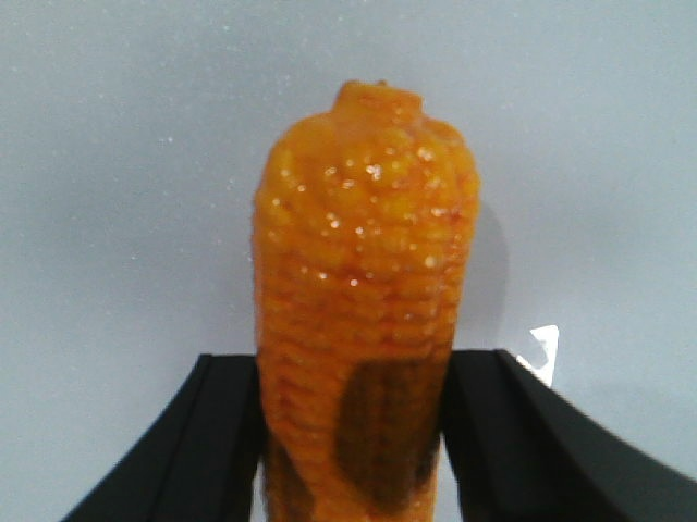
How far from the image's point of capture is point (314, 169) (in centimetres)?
9.1

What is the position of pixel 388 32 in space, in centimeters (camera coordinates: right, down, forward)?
(1.0, -5.2, 12.9)

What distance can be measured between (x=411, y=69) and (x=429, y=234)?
56 mm

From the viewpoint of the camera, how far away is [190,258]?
14.5 centimetres

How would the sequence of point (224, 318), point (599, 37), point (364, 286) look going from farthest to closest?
point (224, 318)
point (599, 37)
point (364, 286)

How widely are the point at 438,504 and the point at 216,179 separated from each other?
109 mm

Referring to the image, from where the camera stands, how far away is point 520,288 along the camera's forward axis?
5.49 inches

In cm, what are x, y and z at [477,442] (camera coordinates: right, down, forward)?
(2.2, 3.2, 8.9)

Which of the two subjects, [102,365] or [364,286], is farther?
[102,365]

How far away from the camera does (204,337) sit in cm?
15.0

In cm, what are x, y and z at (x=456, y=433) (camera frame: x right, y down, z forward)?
(2.1, 3.5, 10.1)

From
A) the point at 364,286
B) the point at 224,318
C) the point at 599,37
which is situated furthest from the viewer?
the point at 224,318

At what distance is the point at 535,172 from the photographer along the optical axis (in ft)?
0.437

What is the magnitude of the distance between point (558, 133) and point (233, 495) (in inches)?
4.20

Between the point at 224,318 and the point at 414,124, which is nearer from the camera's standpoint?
the point at 414,124

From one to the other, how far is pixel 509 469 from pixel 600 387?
2.93 inches

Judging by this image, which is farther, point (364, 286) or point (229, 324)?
point (229, 324)

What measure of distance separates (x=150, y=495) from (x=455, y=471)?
0.184 feet

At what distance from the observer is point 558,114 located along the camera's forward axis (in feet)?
0.426

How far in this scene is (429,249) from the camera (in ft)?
0.304

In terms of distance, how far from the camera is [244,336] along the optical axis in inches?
5.85

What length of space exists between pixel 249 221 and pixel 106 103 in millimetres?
47

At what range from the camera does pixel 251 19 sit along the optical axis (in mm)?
131
